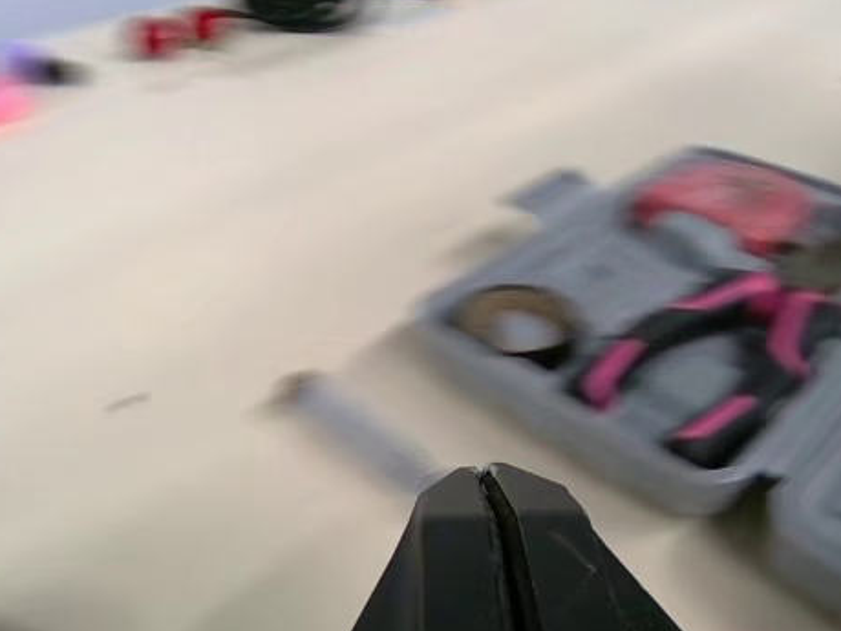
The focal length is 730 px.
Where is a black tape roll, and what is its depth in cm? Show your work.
Location: (478, 313)
Opposite edges: (462, 301), (578, 340)
Span in pixels = sqrt((578 - 462)^2 + (340 - 301)^2) = 122 px
Actual span: about 4.6 cm
Distance from the camera = focal length * actual span / span in pixels = 730 * 4.6 / 122 = 27.5 cm
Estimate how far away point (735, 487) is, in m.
0.20
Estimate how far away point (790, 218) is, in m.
0.30
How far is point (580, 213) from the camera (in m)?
0.32
